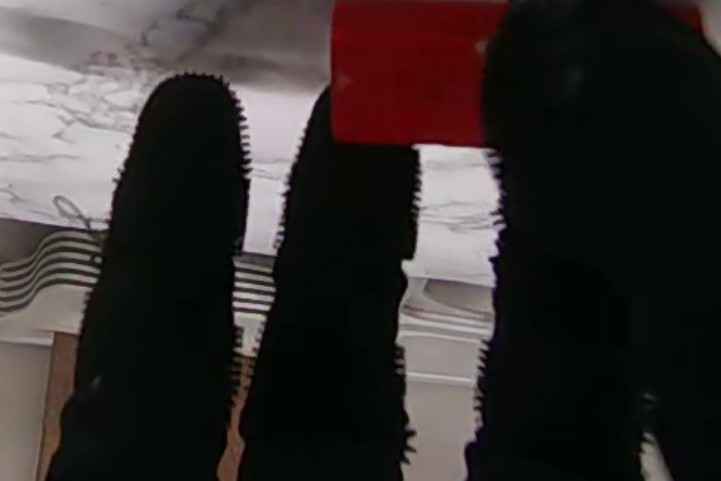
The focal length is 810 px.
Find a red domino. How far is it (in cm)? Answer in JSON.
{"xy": [407, 70], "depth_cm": 9.5}
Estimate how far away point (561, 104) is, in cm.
7.0
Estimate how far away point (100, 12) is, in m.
0.118
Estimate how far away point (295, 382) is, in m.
0.104
